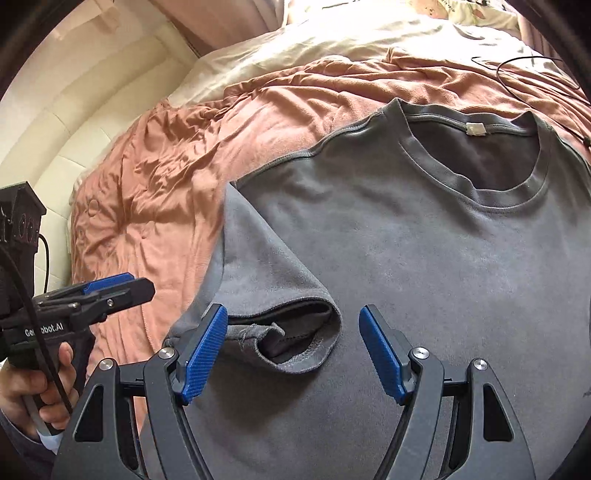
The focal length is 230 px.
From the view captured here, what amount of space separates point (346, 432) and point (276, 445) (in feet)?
0.159

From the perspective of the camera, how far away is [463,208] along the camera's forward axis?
0.495ft

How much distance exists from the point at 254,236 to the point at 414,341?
17.1 centimetres

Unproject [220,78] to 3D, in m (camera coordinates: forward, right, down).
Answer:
(0.572, -0.227, -0.543)

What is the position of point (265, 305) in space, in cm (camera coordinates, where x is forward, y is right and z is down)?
(16.8, -1.9, 4.1)

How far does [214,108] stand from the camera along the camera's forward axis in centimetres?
53.5

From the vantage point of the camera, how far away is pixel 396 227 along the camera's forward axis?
0.172 meters

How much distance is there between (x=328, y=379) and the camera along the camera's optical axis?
0.439 feet

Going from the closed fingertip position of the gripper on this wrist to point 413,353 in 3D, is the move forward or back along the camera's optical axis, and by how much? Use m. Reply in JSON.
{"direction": "back", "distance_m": 0.059}

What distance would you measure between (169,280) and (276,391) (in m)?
0.205

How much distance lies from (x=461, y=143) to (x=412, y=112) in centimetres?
6.1

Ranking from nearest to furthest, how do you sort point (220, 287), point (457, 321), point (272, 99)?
1. point (457, 321)
2. point (220, 287)
3. point (272, 99)

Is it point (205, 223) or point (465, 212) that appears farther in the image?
point (205, 223)

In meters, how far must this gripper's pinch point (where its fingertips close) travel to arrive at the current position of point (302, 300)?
0.027

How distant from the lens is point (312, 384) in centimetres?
13.6

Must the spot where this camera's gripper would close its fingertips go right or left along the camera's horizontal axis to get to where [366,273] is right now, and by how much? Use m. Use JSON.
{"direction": "right", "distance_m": 0.054}

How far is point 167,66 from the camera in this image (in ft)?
3.053

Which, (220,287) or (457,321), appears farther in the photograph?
(220,287)

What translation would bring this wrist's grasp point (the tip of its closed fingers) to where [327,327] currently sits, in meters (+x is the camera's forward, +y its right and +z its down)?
(0.026, 0.024, 0.018)

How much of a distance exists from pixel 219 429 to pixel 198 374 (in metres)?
0.113

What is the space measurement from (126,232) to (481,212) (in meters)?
0.603

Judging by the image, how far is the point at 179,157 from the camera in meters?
0.458

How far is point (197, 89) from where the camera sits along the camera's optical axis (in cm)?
63.8

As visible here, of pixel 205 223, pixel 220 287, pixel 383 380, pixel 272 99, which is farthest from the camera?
pixel 272 99

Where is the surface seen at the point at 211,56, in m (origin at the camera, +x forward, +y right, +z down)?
(0.709, -0.347, -0.836)

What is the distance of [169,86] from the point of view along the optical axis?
0.973 m

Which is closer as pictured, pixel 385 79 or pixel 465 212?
pixel 465 212
